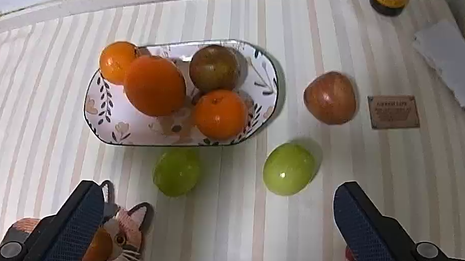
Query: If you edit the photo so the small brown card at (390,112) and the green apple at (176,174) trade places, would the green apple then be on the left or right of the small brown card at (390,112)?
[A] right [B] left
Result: [A]
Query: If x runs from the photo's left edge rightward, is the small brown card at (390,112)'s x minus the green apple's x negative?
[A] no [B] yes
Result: [A]
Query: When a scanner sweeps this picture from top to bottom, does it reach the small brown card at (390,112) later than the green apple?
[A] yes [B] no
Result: [B]
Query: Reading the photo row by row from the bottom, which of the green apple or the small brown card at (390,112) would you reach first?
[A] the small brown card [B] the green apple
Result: [B]
